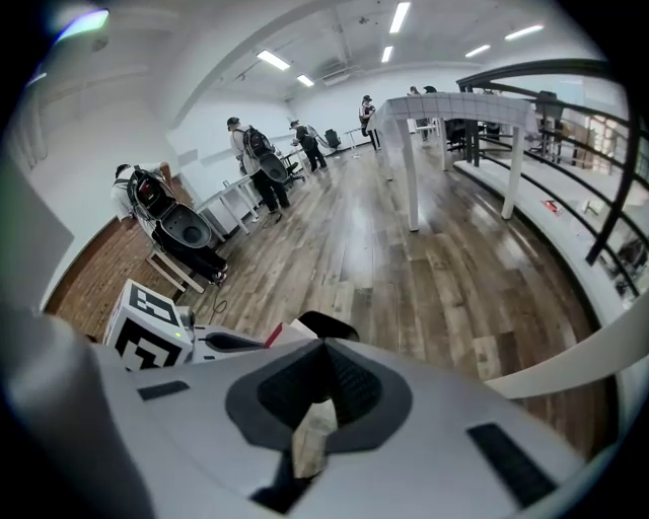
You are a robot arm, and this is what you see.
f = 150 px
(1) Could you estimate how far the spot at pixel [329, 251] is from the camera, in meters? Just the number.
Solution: 1.115
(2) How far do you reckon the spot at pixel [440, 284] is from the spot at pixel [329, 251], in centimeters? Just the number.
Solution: 73.7
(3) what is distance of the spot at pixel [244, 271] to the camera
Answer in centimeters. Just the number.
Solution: 142.0
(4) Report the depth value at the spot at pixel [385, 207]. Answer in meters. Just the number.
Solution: 1.260
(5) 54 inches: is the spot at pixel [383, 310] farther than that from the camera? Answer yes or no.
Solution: No.
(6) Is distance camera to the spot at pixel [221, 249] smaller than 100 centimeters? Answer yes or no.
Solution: No.
